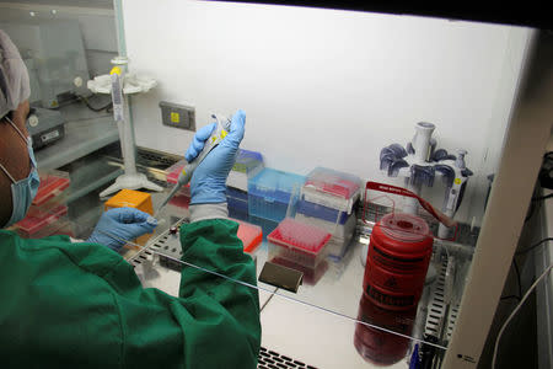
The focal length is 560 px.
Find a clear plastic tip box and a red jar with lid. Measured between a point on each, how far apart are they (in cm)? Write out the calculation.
Clear plastic tip box: pixel (299, 244), depth ≈ 111.5 cm
Red jar with lid: pixel (397, 261), depth ≈ 96.6 cm
Offset in the image plane ≈ 16.3 cm
Depth offset = 111.5 - 96.6 = 14.9 cm
Distance = √(offset in the image plane² + depth offset²) = √(16.3² + 14.9²) = 22.1 cm
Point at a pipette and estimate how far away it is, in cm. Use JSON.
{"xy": [200, 156], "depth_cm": 118.1}
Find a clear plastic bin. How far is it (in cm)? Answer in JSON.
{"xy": [332, 188], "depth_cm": 123.0}
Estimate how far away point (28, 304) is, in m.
0.73
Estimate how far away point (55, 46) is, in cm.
144.9
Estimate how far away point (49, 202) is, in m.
1.20
